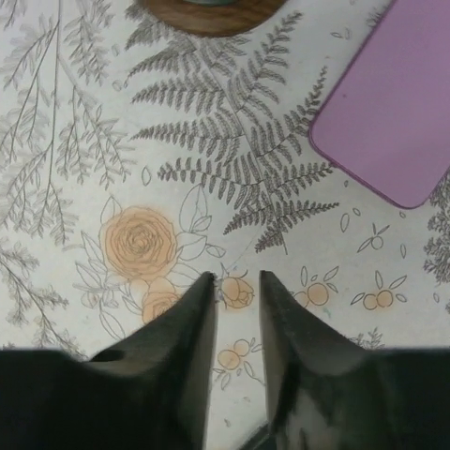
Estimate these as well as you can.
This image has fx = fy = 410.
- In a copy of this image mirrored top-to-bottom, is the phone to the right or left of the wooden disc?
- Right.
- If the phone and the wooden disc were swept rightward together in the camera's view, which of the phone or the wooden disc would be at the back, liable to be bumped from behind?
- The wooden disc.
